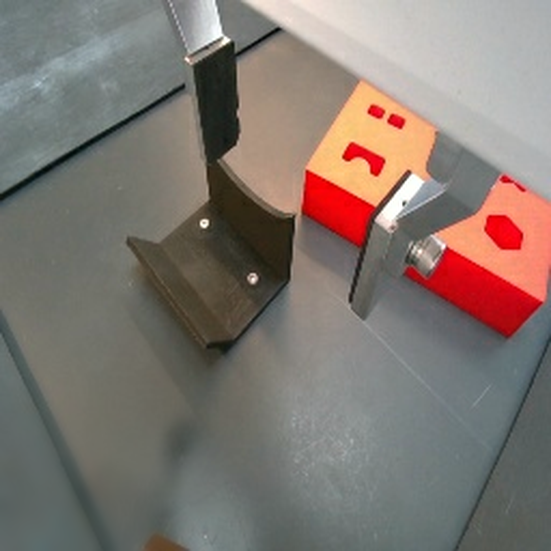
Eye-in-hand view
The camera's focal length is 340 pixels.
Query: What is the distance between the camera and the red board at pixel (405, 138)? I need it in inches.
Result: About 14.5in
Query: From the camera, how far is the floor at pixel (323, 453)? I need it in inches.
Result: About 10.6in
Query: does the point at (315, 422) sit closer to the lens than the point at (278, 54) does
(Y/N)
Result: Y
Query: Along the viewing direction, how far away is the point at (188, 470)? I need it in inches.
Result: About 10.3in
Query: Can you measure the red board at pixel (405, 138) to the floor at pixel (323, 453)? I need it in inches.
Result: About 10.4in
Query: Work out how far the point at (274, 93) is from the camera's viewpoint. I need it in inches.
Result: About 19.2in
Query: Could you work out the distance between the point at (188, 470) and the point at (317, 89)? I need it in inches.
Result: About 16.5in
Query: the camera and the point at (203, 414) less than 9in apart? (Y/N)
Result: N
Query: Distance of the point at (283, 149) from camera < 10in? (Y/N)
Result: N
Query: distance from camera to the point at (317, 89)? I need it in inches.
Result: About 19.5in
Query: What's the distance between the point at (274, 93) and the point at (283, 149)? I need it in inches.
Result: About 3.7in
